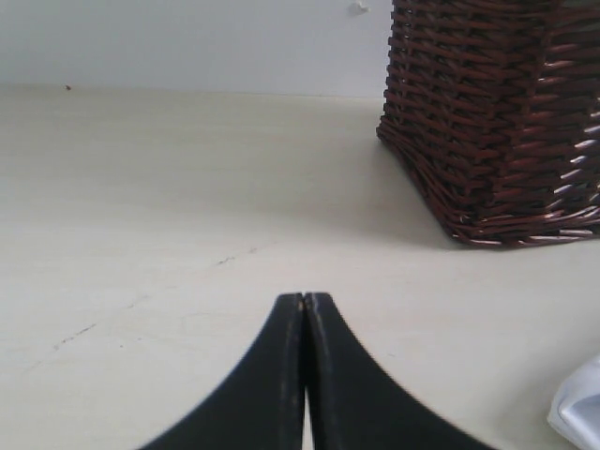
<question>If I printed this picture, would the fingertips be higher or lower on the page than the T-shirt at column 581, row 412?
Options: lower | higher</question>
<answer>higher</answer>
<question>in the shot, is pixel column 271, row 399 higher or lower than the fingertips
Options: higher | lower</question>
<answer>lower</answer>
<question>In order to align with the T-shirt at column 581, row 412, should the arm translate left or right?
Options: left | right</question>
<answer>right</answer>
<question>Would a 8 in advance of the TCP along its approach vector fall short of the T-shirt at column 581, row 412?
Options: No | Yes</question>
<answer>No</answer>
